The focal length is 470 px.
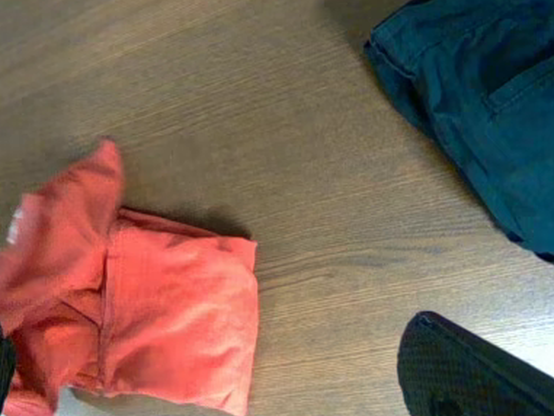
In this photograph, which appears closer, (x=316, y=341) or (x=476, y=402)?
(x=476, y=402)

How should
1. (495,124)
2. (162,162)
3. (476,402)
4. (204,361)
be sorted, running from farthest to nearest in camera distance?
1. (162,162)
2. (204,361)
3. (495,124)
4. (476,402)

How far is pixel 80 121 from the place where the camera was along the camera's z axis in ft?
1.602

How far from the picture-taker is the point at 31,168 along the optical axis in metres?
0.498

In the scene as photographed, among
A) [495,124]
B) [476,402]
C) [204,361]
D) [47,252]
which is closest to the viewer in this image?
[476,402]

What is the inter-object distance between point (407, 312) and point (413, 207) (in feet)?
0.303

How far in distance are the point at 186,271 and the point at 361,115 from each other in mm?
212

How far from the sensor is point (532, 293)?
0.423 meters

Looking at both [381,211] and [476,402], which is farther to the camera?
[381,211]

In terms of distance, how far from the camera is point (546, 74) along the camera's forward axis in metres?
0.345

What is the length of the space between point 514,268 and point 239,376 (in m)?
0.253

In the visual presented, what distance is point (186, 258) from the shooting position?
42.1 centimetres

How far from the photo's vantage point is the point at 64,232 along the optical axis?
40.9 centimetres

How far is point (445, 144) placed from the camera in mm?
380

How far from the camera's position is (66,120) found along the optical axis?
0.491 m

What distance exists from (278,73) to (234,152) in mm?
85

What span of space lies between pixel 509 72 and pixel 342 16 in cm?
15.8

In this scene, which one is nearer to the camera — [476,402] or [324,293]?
[476,402]

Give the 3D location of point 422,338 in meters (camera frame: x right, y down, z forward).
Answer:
(0.027, 0.025, 0.095)

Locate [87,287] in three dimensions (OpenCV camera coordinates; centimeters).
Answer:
(-19.0, 8.0, 45.1)

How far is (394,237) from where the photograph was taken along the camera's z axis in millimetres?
439

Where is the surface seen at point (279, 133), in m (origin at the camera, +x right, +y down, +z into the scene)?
(0.001, -0.071, 0.455)

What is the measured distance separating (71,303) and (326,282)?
248 mm
